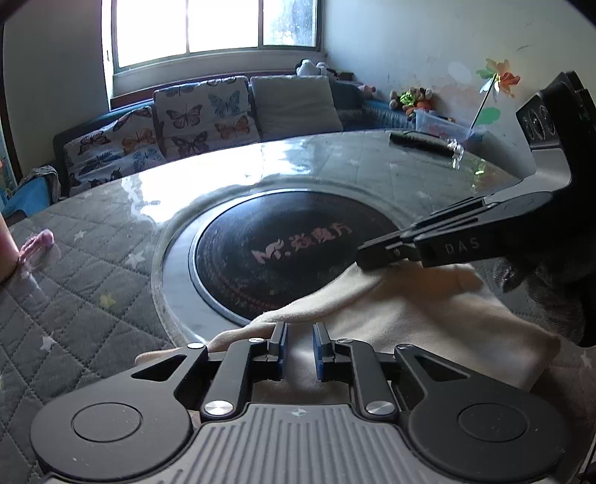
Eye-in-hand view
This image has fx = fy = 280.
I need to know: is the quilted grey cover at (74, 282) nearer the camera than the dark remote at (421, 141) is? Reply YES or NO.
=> YES
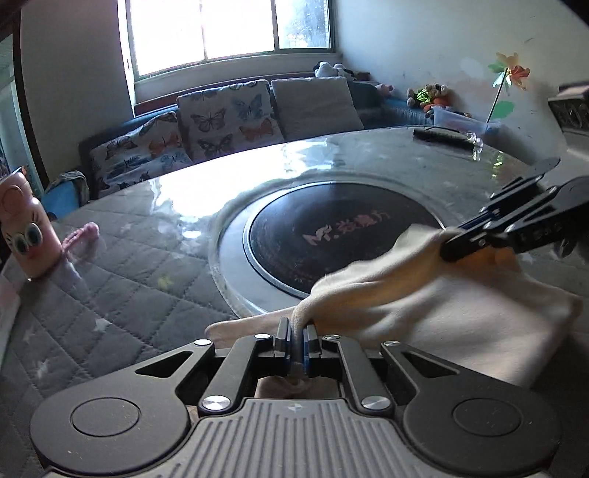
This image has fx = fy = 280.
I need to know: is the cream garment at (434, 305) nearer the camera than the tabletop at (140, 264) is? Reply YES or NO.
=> YES
